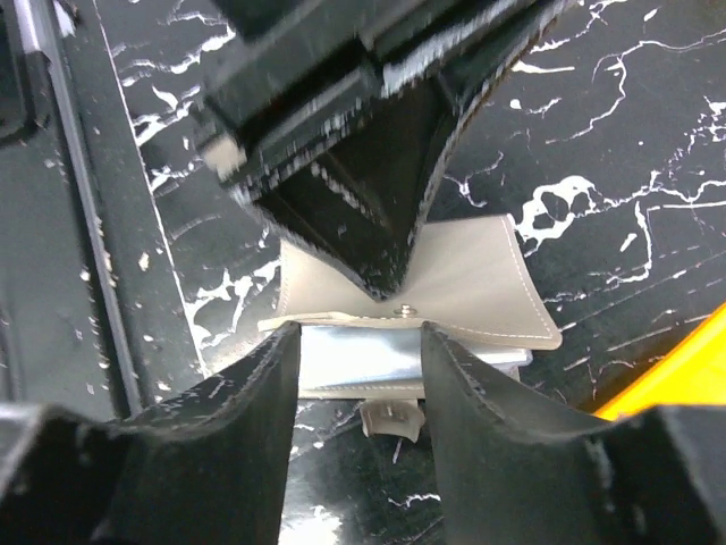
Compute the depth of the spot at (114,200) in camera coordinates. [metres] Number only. 0.25
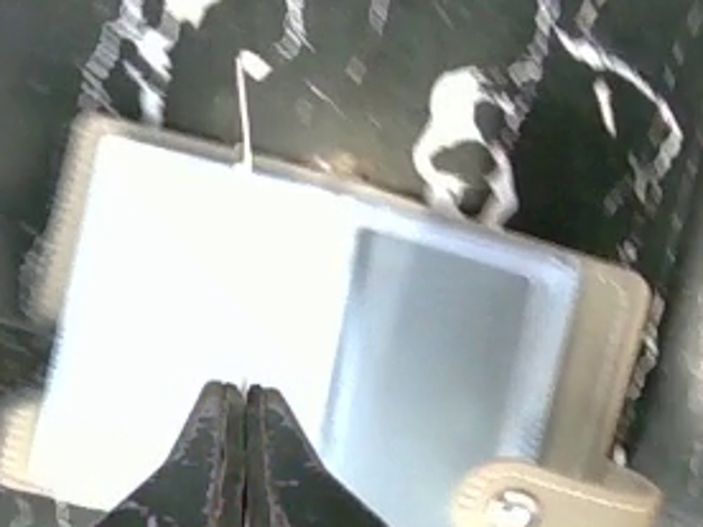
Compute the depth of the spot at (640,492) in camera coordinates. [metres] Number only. 0.21
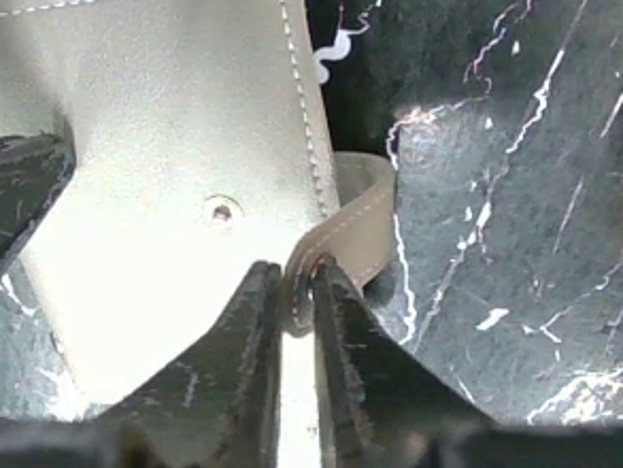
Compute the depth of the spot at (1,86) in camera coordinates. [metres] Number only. 0.17
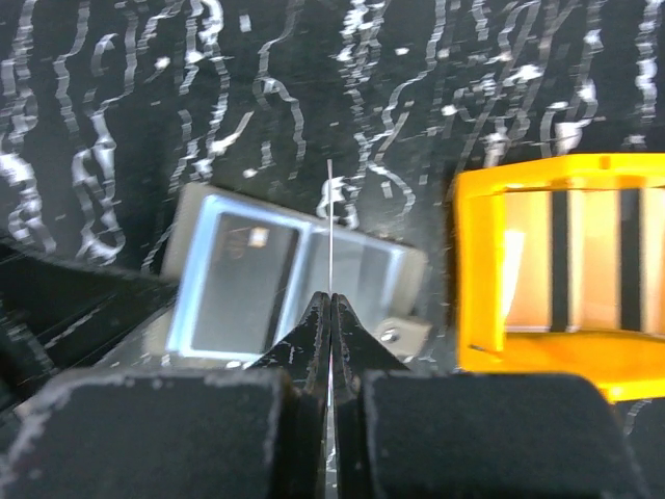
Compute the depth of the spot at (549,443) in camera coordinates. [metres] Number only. 0.03
